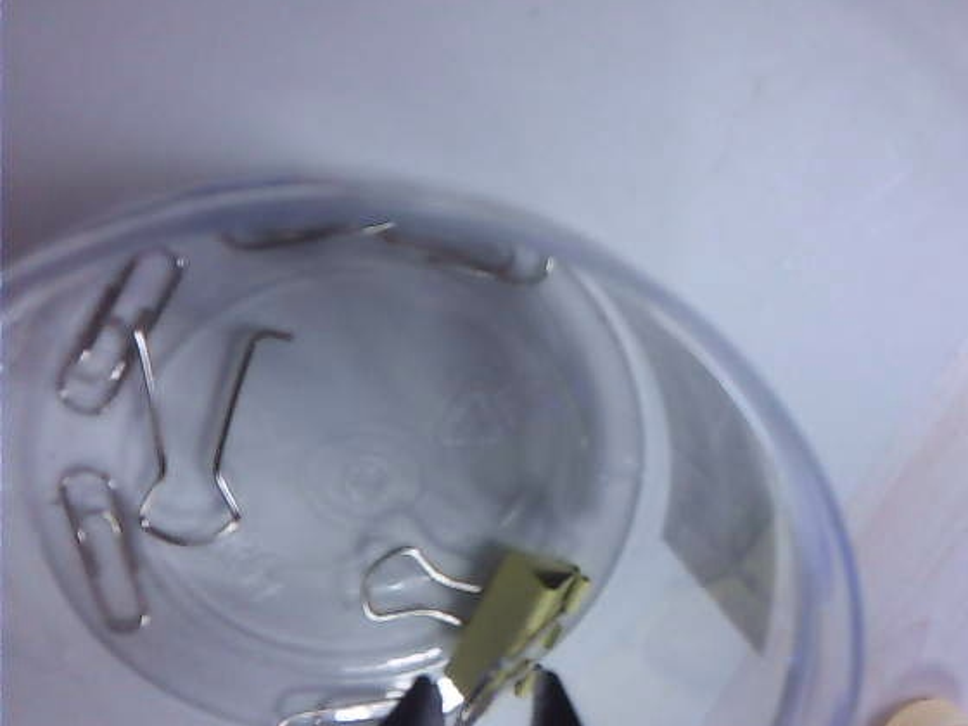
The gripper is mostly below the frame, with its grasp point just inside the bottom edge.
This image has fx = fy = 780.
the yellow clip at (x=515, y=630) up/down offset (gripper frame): 0.021 metres down
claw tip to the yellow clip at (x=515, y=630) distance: 0.037 metres
